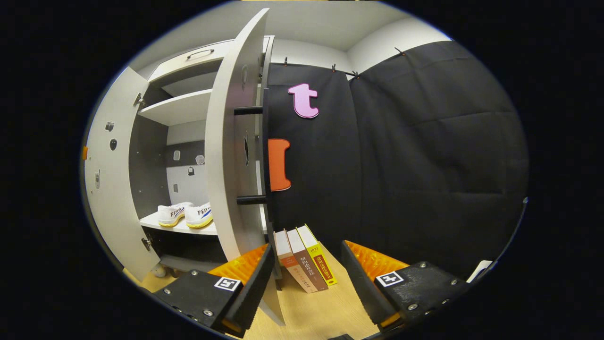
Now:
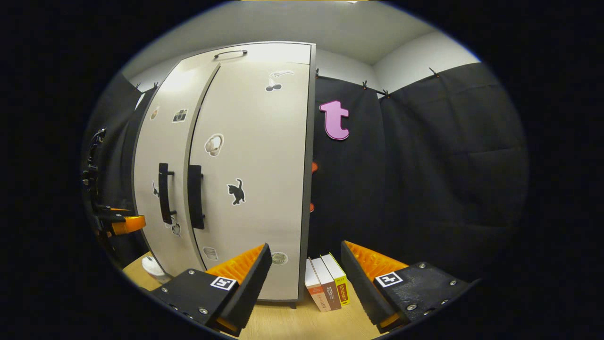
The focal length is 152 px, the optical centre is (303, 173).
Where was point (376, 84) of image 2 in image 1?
[349, 67]
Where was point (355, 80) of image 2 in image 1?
[325, 65]
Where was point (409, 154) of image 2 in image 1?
[381, 127]
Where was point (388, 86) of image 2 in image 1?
[359, 68]
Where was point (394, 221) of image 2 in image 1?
[375, 194]
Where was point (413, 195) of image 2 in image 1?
[390, 167]
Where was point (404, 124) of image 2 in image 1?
[375, 99]
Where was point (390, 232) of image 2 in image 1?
[373, 206]
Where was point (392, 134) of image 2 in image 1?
[364, 109]
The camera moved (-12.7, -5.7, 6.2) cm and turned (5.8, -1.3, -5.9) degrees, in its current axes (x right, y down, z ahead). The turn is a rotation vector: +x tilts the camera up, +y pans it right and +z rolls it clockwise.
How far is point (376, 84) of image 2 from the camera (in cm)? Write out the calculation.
Same point in image 1: (349, 67)
Lens distortion: too large to triangulate
Estimated depth ≈ 125.5 cm
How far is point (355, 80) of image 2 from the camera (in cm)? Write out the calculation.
Same point in image 1: (325, 65)
Lens distortion: too large to triangulate
Estimated depth ≈ 114.7 cm
